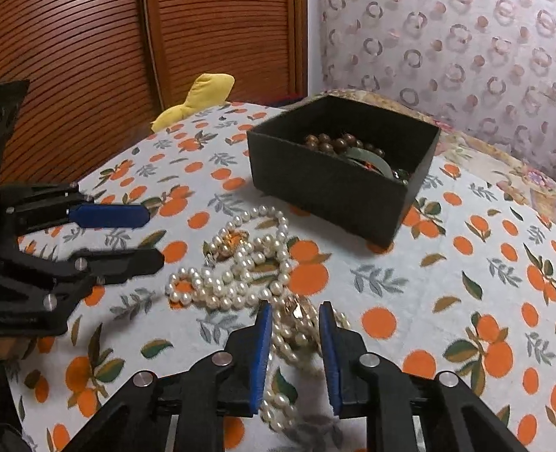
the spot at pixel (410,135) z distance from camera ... 222 millimeters
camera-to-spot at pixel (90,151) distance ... 636 millimeters
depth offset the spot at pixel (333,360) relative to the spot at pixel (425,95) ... -1485 millimeters
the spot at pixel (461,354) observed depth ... 112 millimeters
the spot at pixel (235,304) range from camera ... 149 millimeters
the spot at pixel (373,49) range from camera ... 1590 millimeters
